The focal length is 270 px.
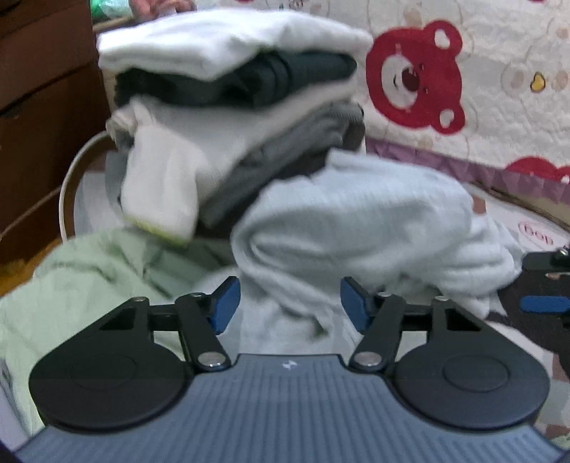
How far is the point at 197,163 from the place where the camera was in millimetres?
204

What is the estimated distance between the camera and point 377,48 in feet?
1.438

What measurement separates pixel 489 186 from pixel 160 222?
1.909 ft

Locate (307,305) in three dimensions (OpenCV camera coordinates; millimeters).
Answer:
(11, 52, 186)

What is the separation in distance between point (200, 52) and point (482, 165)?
0.529 metres

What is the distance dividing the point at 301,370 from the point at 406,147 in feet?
1.776

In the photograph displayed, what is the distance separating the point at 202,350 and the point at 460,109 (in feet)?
1.871

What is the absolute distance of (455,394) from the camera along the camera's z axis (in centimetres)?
4.4

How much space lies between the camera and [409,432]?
0.038 meters

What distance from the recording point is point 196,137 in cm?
21.8

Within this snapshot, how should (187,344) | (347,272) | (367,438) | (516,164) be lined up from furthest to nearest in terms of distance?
1. (516,164)
2. (347,272)
3. (187,344)
4. (367,438)

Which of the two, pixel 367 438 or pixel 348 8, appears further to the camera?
pixel 348 8

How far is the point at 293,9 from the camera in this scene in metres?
0.466

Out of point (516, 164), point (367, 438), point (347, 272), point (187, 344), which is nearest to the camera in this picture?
point (367, 438)

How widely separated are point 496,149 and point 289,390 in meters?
0.575

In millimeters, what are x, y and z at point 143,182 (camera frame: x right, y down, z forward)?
(-122, -41, 194)

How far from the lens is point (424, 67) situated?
412 millimetres

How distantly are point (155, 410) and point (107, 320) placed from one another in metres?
0.049

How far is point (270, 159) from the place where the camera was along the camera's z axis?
0.267 m

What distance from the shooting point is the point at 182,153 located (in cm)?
20.5

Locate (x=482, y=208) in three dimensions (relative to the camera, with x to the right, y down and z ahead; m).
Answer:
(0.360, -0.045, 0.415)

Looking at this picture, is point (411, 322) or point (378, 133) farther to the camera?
point (378, 133)
